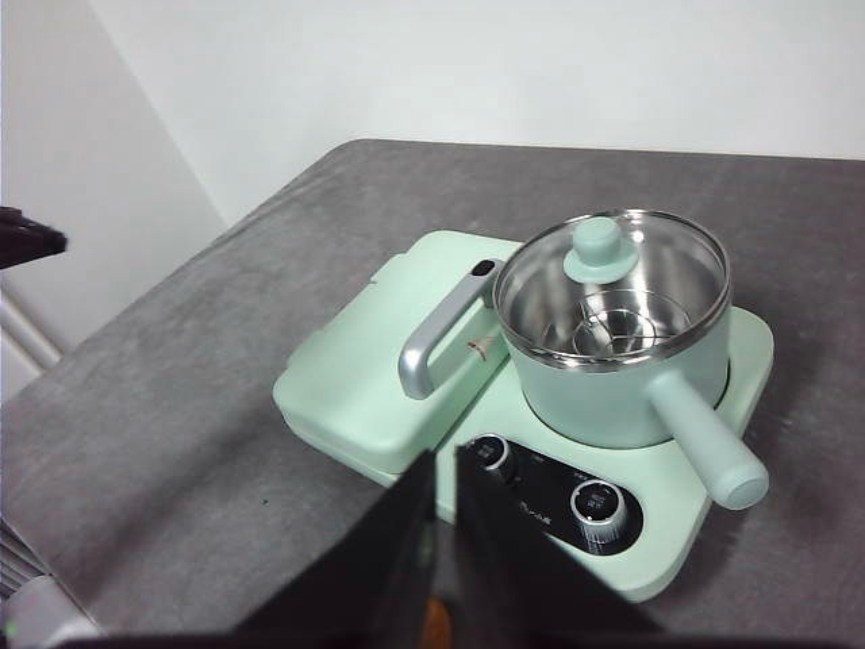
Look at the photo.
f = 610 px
Laterally, the chrome handle located at [412, 368] lies away from the gripper tips by 2.3 centimetres to the left.
Along where the gripper points, the separation between its tips and the chrome handle located at [412, 368] is 30.9 centimetres.
